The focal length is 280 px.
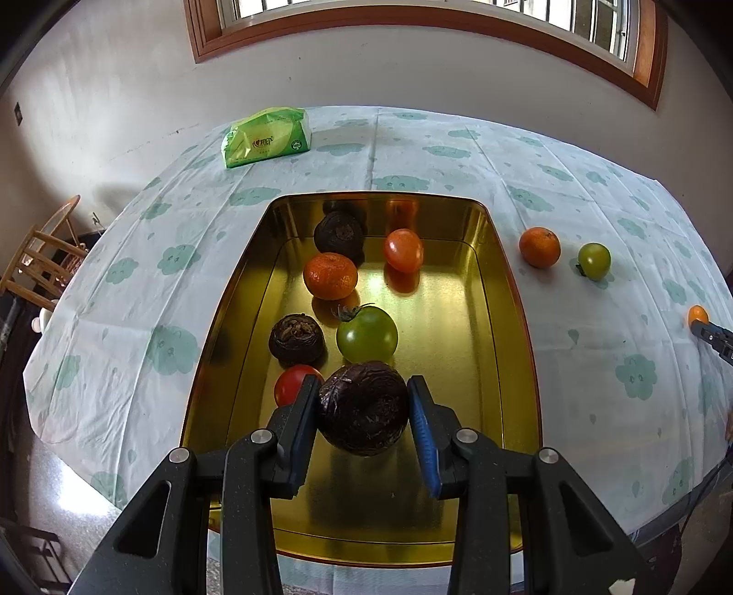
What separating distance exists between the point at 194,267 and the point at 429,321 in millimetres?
226

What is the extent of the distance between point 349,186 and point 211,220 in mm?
167

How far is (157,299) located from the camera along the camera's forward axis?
224 millimetres

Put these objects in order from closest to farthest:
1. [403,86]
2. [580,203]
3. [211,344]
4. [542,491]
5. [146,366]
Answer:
[542,491] → [211,344] → [146,366] → [580,203] → [403,86]

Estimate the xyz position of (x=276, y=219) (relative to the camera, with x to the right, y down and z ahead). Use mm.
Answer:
(-73, -76, 215)

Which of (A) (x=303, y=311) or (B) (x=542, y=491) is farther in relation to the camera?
(A) (x=303, y=311)

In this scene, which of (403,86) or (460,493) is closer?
(460,493)

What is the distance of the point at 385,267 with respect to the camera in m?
0.228

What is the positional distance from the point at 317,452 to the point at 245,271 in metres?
0.125

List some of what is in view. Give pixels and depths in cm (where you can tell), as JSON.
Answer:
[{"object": "orange-red tomato", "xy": [403, 250], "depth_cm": 20.3}, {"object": "dark brown water chestnut", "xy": [364, 414]}, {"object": "red tomato", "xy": [293, 383]}, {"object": "green tissue pack", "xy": [266, 137], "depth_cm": 34.0}, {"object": "gold tin tray", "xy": [513, 321], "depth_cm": 15.1}, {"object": "green tomato", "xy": [594, 261], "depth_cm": 19.7}]

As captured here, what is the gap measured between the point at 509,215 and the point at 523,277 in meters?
0.092

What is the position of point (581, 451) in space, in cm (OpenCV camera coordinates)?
(14.8, 9.6, 13.3)

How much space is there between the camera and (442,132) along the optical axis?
0.405m

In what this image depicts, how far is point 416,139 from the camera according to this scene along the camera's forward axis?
38.3 centimetres

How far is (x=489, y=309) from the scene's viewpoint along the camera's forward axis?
0.197m

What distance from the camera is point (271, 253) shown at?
216 mm

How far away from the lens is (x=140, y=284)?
0.237 m

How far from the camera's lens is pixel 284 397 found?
0.146 m
